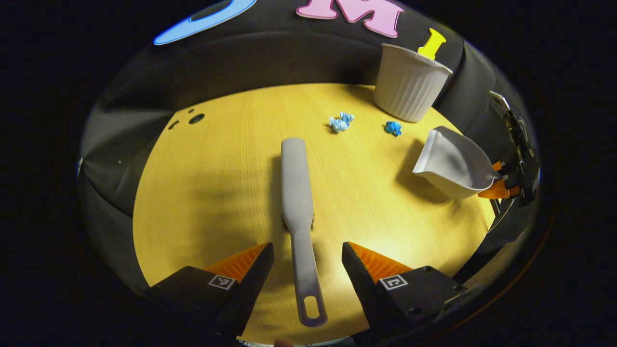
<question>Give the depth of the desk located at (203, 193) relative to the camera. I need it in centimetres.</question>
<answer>Estimated at 20.9 cm.</answer>
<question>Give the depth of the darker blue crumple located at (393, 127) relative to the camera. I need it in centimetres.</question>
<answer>Estimated at 30.2 cm.</answer>
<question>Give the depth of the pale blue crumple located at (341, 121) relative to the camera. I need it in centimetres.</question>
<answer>Estimated at 29.7 cm.</answer>
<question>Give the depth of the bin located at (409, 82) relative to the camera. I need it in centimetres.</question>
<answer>Estimated at 24.7 cm.</answer>
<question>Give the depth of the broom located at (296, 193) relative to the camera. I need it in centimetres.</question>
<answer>Estimated at 16.2 cm.</answer>
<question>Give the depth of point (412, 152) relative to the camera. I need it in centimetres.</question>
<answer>Estimated at 28.4 cm.</answer>
